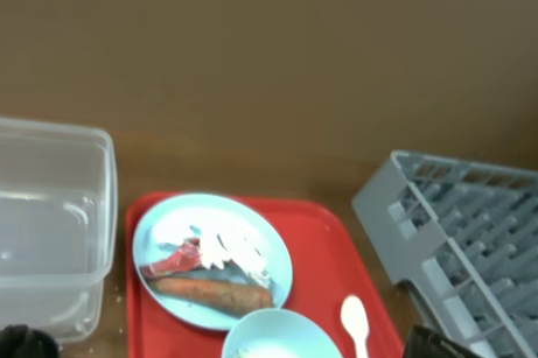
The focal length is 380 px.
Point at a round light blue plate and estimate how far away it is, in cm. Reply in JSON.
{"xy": [200, 315], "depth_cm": 38.8}
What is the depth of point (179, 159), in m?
0.56
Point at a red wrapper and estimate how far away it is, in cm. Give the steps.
Pixel: (183, 261)
Edges: (140, 271), (200, 251)
Span in pixels = √((200 − 140)² + (271 − 251)²) = 63 px
Actual span ≈ 6.8 cm
Distance from the camera = focal length × actual span / span in pixels = 380 × 6.8 / 63 = 41.0 cm
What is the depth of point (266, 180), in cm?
58.2
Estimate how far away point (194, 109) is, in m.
0.56
